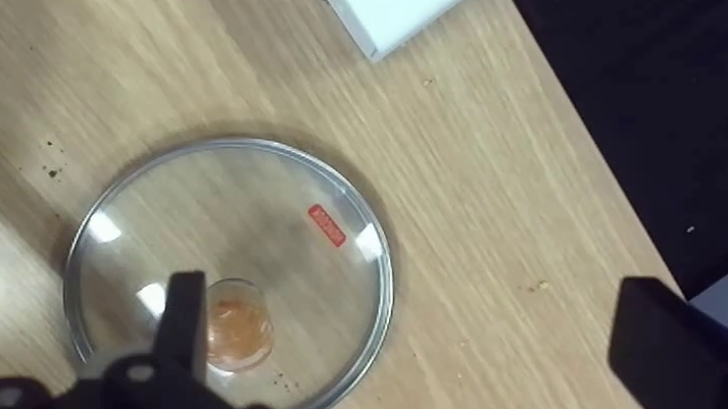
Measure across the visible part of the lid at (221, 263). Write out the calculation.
Physical span ≈ 16.9 cm
Endpoints: (83, 222), (389, 313)
Span in the image = √((389 - 83)² + (313 - 222)²) = 319 px
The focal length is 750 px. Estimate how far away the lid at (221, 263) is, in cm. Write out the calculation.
Distance = focal length · physical span / span in the image = 750 · 16.9 / 319 = 39.7 cm
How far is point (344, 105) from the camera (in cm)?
37.5
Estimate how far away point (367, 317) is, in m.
0.409
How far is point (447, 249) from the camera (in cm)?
40.4
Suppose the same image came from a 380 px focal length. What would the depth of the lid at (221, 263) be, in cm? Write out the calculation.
Distance = focal length · physical span / span in the image = 380 · 16.9 / 319 = 20.1 cm
